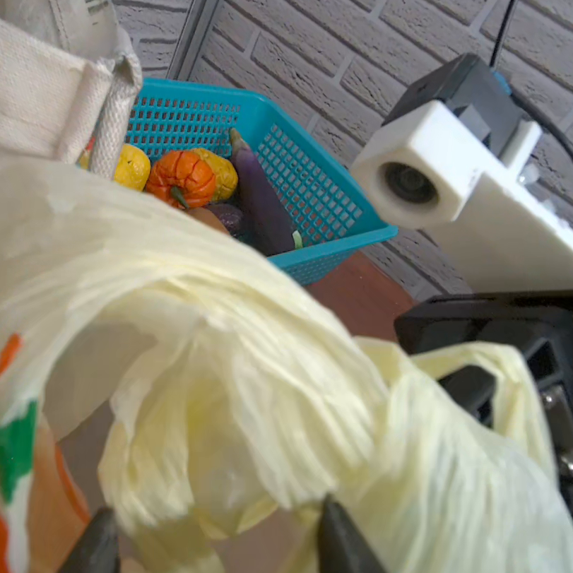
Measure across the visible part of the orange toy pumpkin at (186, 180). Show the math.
Real span ~ 7.1 cm
Endpoints: (154, 164), (213, 194)
Span in pixels = sqrt((213 - 154)**2 + (194 - 164)**2) = 66 px
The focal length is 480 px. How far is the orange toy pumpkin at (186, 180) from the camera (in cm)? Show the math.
Depth = focal length * real span / span in pixels = 480 * 7.1 / 66 = 51.6 cm
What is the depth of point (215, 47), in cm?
79.4
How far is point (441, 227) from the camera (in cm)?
17.9
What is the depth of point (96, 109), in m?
0.15
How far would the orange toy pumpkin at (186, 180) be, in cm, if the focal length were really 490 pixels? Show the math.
Depth = focal length * real span / span in pixels = 490 * 7.1 / 66 = 52.7 cm
